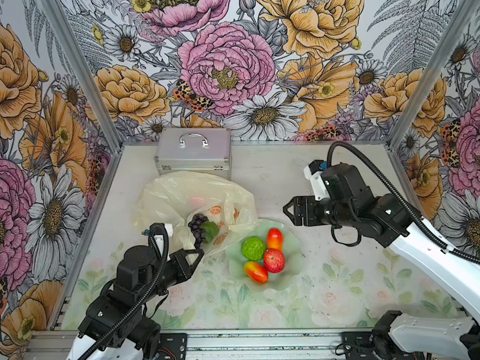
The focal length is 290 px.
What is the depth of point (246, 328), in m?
0.79
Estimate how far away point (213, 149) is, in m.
1.02
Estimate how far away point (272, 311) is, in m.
0.81
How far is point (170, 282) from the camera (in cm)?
63.5
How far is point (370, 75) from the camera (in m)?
1.06
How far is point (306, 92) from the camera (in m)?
1.10
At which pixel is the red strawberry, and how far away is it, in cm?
(274, 261), 84.3 cm
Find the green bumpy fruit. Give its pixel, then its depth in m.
(253, 248), 0.873 m
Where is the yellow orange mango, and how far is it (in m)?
(256, 271), 0.839 m
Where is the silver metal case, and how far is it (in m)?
(178, 149), 1.016 m
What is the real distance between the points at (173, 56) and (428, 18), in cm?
82.5
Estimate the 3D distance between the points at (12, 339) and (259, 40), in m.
1.07
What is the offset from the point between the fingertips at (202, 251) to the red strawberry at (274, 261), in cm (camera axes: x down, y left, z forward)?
5.8, -19.6, 10.3
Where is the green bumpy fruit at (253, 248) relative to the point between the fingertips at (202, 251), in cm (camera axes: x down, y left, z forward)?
2.7, -13.4, 13.3
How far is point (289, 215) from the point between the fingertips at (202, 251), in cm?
24.3
